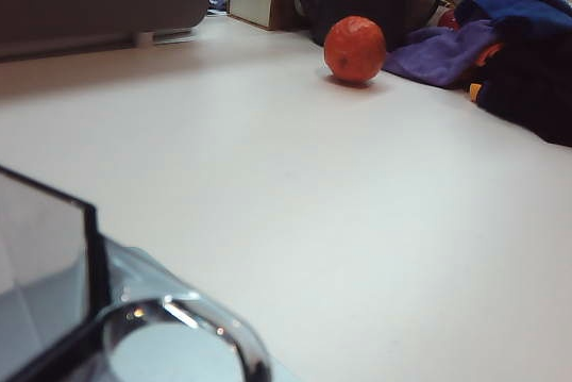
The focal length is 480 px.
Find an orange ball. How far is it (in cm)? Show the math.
Pixel: (354, 48)
Edges: (323, 51), (385, 51)
Span in pixels = 385 − 323 = 62 px
Real span ≈ 7.6 cm
Distance = focal length × real span ÷ span in pixels = 480 × 7.6 ÷ 62 = 58.8 cm
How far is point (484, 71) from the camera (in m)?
0.631
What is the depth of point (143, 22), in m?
0.594
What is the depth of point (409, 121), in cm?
53.7
